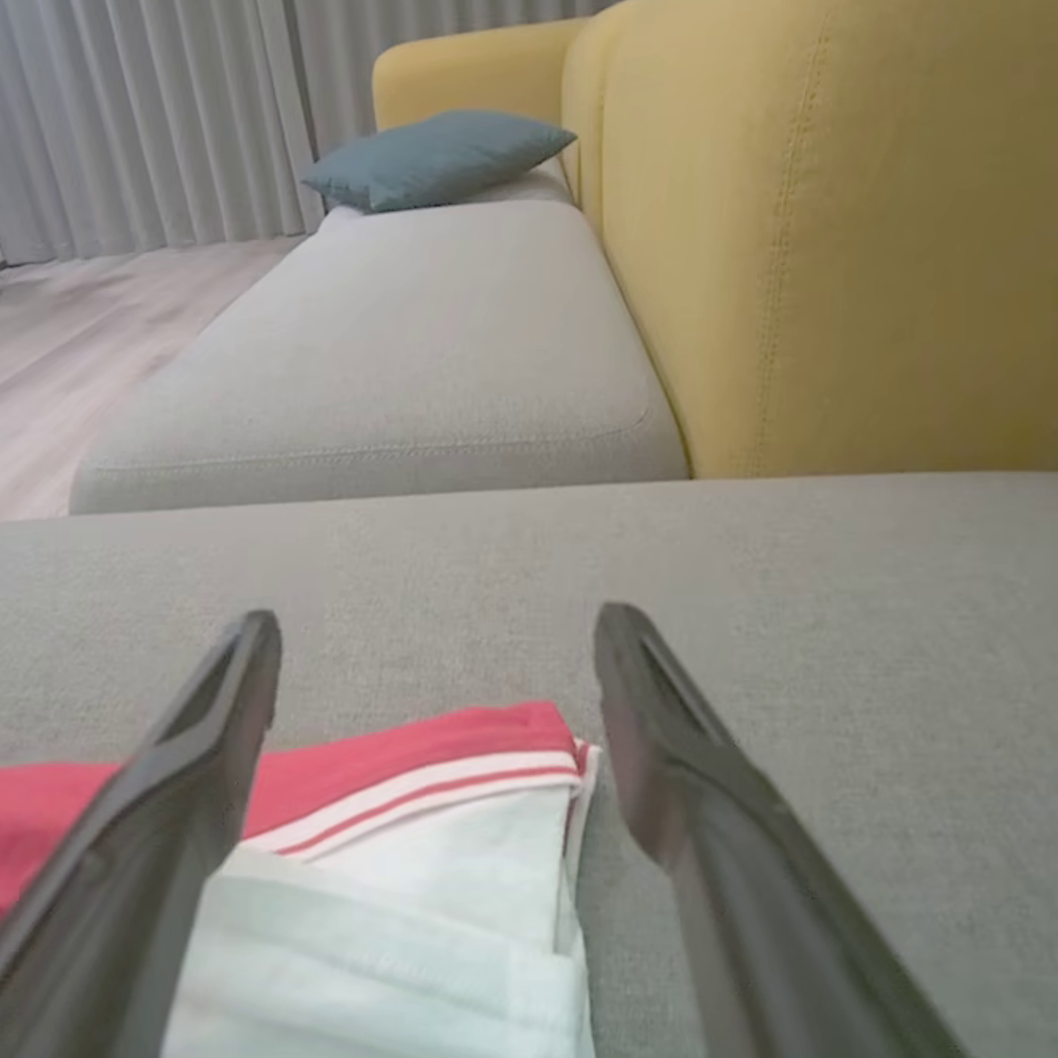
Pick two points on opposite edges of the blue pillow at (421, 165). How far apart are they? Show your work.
Physical size ≈ 52.0 cm
Edges: (323, 196), (552, 125)
Apparent size = sqrt((552 - 323)^2 + (196 - 125)^2) = 240 px
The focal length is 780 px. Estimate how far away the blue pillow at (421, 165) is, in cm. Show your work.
Depth = focal length * physical size / apparent size = 780 * 52.0 / 240 = 169.0 cm
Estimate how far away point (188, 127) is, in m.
3.491
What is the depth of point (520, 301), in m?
0.899
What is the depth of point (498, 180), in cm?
164.8
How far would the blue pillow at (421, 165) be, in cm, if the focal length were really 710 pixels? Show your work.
Depth = focal length * physical size / apparent size = 710 * 52.0 / 240 = 153.8 cm
